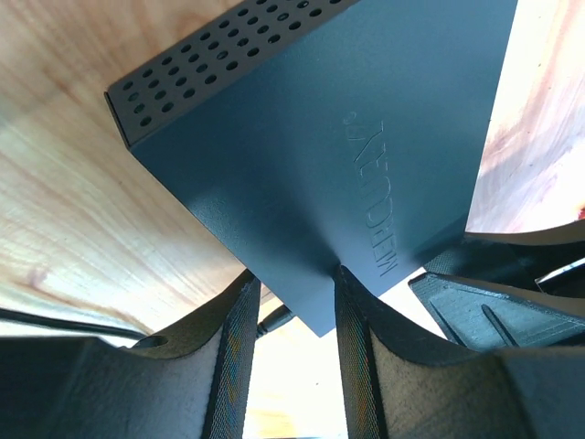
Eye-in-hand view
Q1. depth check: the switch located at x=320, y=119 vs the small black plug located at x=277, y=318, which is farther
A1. the small black plug

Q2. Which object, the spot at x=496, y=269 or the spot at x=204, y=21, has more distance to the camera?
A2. the spot at x=496, y=269

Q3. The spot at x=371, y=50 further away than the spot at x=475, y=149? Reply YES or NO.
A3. NO

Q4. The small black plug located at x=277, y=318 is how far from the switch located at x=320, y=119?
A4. 12.6 centimeters

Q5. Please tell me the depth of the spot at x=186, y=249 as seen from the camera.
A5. 12.8 centimeters

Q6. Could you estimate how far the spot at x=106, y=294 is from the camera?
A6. 12.2 centimeters

